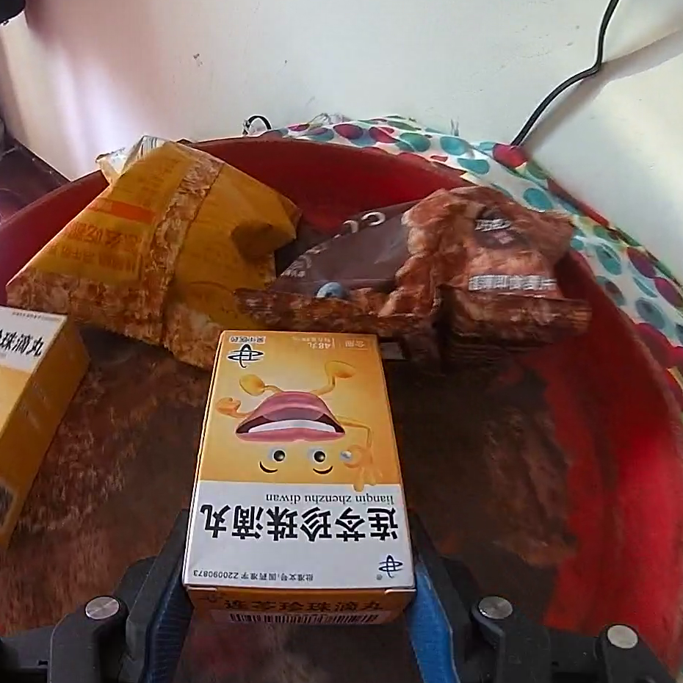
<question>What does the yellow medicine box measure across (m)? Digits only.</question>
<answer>0.050</answer>
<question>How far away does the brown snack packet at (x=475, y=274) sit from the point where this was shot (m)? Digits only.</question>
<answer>0.124</answer>
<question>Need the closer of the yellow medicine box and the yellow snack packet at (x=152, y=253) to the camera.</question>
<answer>yellow medicine box</answer>
